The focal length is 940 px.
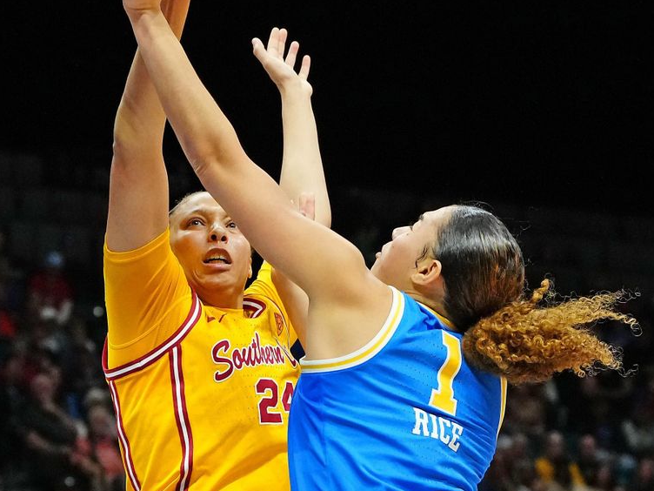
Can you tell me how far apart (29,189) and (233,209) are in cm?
797

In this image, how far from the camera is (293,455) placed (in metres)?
2.06

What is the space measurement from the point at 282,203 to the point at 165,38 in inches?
17.3

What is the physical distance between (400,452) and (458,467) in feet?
0.56

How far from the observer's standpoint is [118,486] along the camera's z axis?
6785 mm

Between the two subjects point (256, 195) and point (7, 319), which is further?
point (7, 319)

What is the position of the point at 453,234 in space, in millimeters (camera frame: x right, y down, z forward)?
(299, -26, 2225)

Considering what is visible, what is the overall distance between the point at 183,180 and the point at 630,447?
17.4ft

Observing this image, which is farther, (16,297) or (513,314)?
(16,297)

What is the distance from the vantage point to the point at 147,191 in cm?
242

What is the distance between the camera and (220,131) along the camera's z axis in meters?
2.01

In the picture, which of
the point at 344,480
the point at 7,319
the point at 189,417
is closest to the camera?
the point at 344,480

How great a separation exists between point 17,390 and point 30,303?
1.22 m

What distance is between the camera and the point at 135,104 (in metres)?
2.44

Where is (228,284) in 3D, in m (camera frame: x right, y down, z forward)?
(-0.29, 0.11, 2.78)

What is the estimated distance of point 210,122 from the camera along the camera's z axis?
2.00 meters

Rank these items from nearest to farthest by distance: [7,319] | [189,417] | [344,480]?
[344,480] → [189,417] → [7,319]

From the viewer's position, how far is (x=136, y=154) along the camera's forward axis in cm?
242

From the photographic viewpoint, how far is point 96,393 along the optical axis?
7191mm

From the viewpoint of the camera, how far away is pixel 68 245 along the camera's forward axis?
29.8 feet

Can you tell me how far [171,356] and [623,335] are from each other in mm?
8967

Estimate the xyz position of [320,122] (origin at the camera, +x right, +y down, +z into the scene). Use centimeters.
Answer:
(-8, -142, 1088)

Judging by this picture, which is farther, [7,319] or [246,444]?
[7,319]
